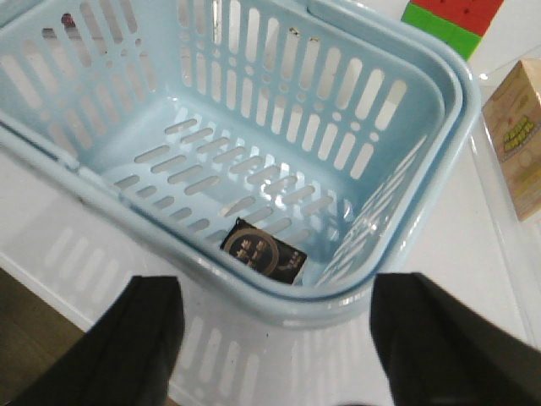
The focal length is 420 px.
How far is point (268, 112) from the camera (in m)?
0.415
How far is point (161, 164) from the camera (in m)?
0.434
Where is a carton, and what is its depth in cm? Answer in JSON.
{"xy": [520, 127], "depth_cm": 43.6}
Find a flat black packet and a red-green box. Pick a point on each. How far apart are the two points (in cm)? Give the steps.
Flat black packet: pixel (264, 251), depth ≈ 37.0 cm
Red-green box: pixel (452, 17), depth ≈ 45.4 cm
Offset across the image ≈ 31.6 cm
Depth offset = 45.4 − 37.0 = 8.4 cm
Straight-line distance = √(offset across the image² + depth offset²) = √(31.6² + 8.4²) = 32.7 cm
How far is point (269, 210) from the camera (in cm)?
42.2
